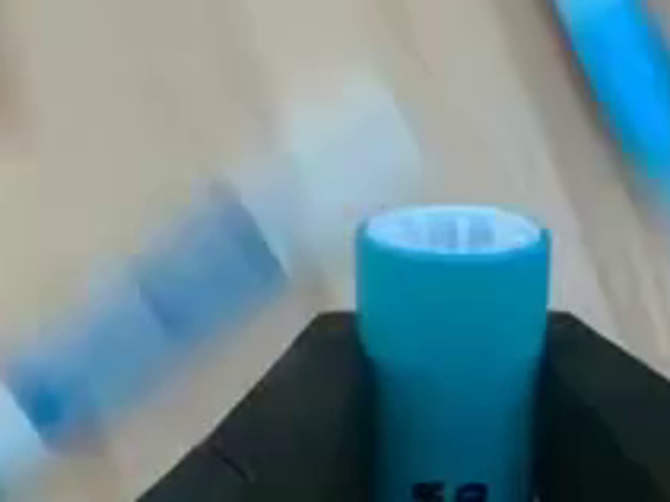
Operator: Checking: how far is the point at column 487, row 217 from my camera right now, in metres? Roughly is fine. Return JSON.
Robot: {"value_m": 0.10}
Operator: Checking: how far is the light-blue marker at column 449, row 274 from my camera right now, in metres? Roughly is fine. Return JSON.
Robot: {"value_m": 0.09}
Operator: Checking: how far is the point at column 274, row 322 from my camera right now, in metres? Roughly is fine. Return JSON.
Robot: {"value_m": 0.18}
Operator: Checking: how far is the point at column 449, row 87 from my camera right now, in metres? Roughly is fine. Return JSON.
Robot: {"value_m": 0.18}
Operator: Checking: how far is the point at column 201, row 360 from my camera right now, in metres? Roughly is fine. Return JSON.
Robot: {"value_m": 0.18}
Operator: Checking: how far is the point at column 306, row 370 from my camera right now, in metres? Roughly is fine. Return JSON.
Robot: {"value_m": 0.09}
